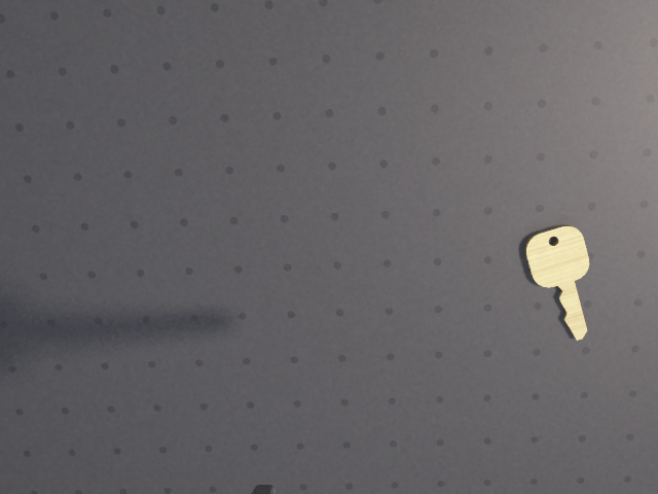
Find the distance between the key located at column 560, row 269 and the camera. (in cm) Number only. 27.6
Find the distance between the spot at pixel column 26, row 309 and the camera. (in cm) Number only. 29.7
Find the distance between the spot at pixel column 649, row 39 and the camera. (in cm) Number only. 25.5
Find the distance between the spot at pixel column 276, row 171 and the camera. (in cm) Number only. 27.6
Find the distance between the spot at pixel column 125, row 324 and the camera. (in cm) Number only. 29.6
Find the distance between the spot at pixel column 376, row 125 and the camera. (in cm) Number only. 26.9
